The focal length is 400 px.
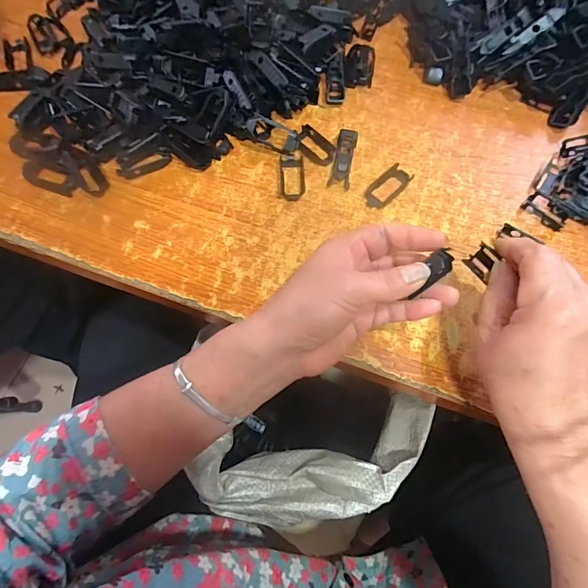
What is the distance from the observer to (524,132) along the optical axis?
0.410 m

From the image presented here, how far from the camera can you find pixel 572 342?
0.212m

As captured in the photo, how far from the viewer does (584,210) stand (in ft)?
1.196

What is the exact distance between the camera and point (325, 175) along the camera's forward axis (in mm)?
385

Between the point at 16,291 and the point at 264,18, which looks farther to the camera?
the point at 16,291

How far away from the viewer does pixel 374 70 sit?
17.27 inches

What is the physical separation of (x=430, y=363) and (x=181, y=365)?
188mm

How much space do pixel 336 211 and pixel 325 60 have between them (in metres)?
0.166

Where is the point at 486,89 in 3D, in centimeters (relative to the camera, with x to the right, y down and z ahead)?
(20.8, -22.1, 43.4)

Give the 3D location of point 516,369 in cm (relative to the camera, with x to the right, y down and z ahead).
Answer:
(12.7, 4.3, 22.8)

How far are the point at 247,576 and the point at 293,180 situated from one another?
0.333 meters

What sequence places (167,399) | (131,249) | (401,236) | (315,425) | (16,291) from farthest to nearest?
(315,425)
(16,291)
(131,249)
(401,236)
(167,399)

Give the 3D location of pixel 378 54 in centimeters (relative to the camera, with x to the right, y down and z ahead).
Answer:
(9.5, -27.0, 45.2)

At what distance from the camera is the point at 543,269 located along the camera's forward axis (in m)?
0.232

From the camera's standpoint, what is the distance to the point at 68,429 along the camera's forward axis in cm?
25.7

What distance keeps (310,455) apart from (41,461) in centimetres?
25.1

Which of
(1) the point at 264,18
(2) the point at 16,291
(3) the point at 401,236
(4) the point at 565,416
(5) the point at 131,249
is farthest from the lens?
(2) the point at 16,291

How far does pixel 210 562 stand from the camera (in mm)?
288

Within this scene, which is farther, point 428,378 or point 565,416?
point 428,378

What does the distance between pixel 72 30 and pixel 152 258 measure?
1.012 ft

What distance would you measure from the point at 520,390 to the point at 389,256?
0.132 meters

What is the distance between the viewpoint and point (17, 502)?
0.768 ft

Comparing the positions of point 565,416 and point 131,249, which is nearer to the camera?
point 565,416
